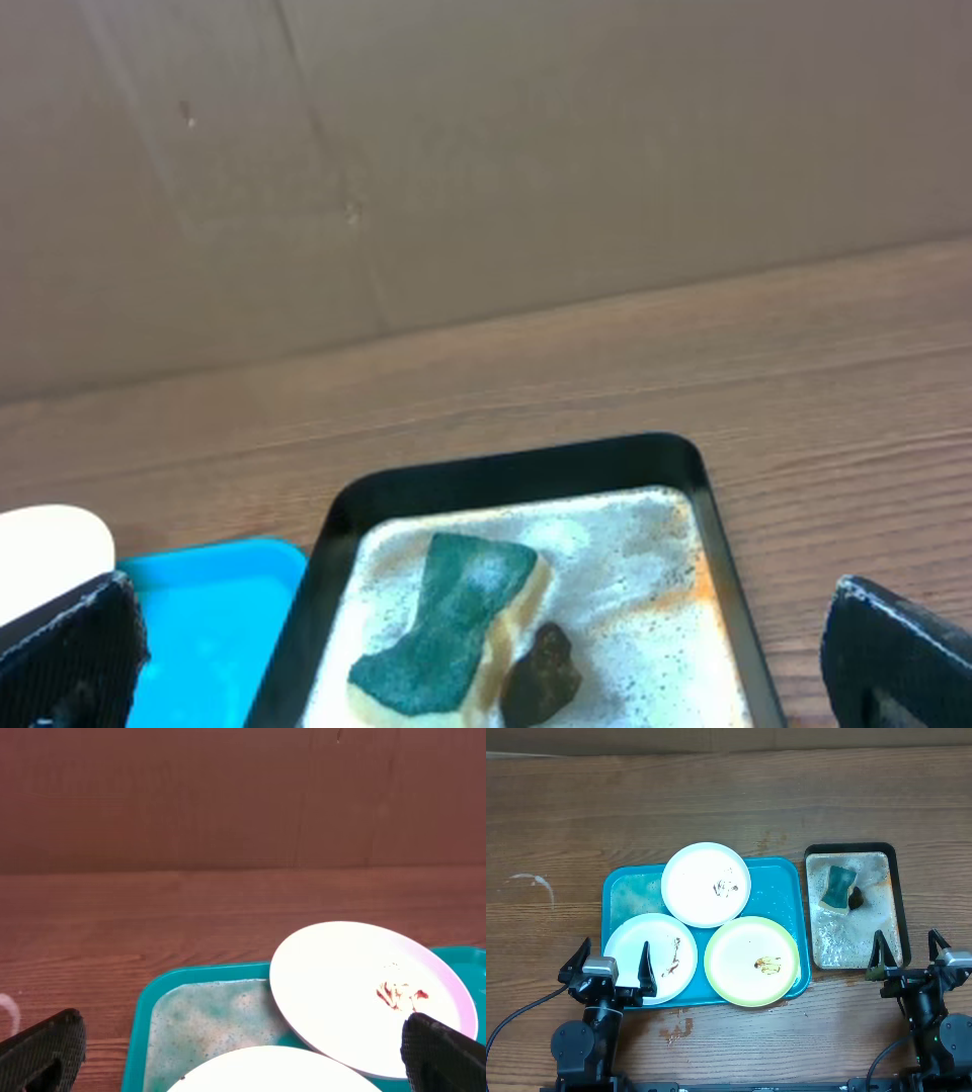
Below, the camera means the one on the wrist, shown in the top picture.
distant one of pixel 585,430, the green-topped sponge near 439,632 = pixel 585,430
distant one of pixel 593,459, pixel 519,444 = pixel 519,444
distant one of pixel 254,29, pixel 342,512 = pixel 254,29
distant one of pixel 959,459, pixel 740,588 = pixel 959,459
